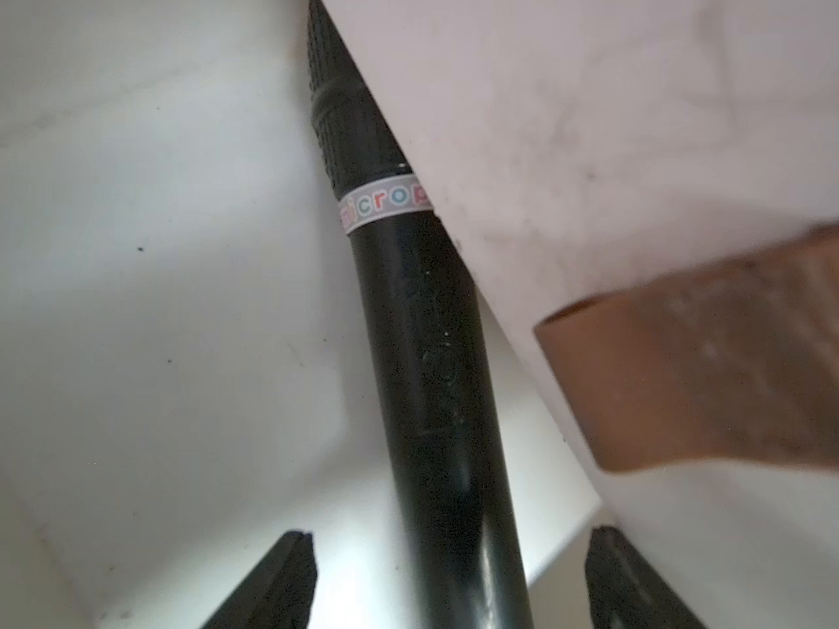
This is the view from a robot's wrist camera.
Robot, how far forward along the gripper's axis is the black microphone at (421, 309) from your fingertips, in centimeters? 3.7
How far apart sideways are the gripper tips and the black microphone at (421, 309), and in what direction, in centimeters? 1.1 left
